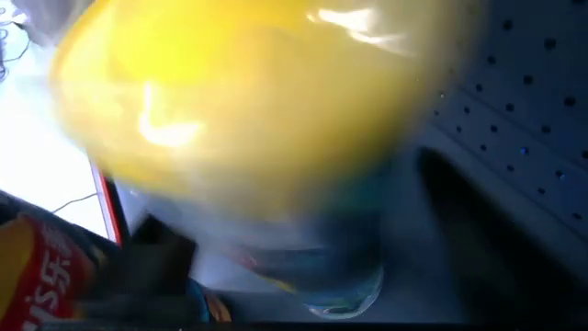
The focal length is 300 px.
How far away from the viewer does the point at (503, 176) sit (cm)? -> Looks like 23.5cm.
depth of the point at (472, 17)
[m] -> About 0.194m.
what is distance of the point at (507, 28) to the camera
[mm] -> Around 181mm.
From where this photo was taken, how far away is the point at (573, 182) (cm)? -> 19.0cm.
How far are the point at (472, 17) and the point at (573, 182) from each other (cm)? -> Roughly 12.4cm.
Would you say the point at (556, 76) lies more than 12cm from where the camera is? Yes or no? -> Yes.
